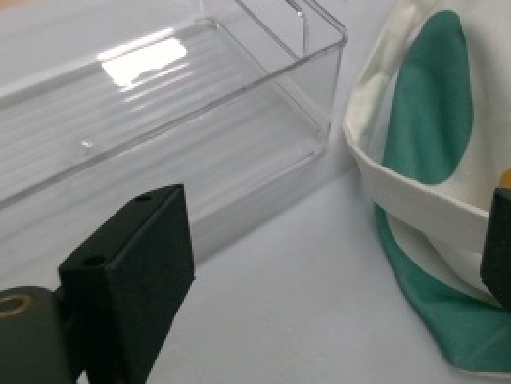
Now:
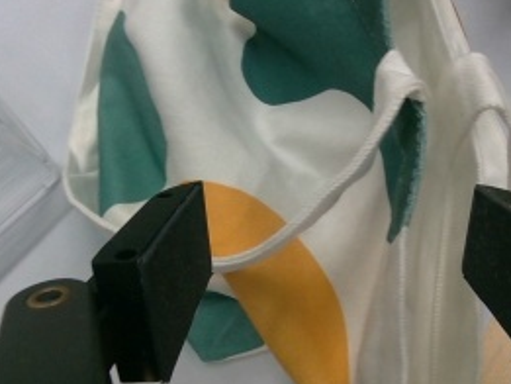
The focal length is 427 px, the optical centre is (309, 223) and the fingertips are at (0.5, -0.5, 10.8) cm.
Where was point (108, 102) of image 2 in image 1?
[407, 89]
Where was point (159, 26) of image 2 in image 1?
[505, 21]
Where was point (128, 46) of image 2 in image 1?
[459, 38]
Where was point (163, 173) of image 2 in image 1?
[454, 162]
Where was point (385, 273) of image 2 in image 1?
out of view
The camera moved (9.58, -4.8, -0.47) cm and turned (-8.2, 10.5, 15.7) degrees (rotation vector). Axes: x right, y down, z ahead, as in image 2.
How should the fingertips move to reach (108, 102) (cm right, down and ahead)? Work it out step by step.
In image 1: (407, 89)
Lens distortion: small
With the camera's turn undone = (407, 89) rotated by (8.2, -10.5, -15.7) degrees = (282, 10)
Parallax in x = 282 - 108 = 174 px
Pixels from centre = 282 - 309 = -27 px
Depth = (focal length * move right - pixels from centre * move ahead) / parallax = (427 * 9.58 - (-27) * (-0.47)) / 174 = (4090.66 - 12.69) / 174 = 4077.97 / 174 = 23.4 cm
Right of the camera = (x - centre x) * depth / focal length = (108 - 309) * 23.4 / 427 = -11.0 cm
Down from the camera = (y - centre y) * depth / focal length = (102 - 223) * 23.4 / 427 = -6.6 cm
From the fingertips = (right, down, depth) - fingertips = (-11.0, -6.6, 23.4) - (0.5, -0.5, 10.8) = (-11.5, -6.1, 12.6) cm
Would closing now pinch that exact spot? no
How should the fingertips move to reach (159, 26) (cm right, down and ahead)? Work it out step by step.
In image 1: (505, 21)
Lens distortion: small
With the camera's turn undone = (505, 21) rotated by (8.2, -10.5, -15.7) degrees = (360, -83)
Parallax in x = 360 - 159 = 201 px
Pixels from centre = 360 - 309 = 51 px
Depth = (focal length * move right - pixels from centre * move ahead) / parallax = (427 * 9.58 - 51 * (-0.47)) / 201 = (4090.66 - (-23.97)) / 201 = 4114.63 / 201 = 20.5 cm
Right of the camera = (x - centre x) * depth / focal length = (159 - 309) * 20.5 / 427 = -7.2 cm
Down from the camera = (y - centre y) * depth / focal length = (26 - 223) * 20.5 / 427 = -9.5 cm
From the fingertips = (right, down, depth) - fingertips = (-7.2, -9.5, 20.5) - (0.5, -0.5, 10.8) = (-7.7, -9.0, 9.7) cm
Would closing now pinch that exact spot? no
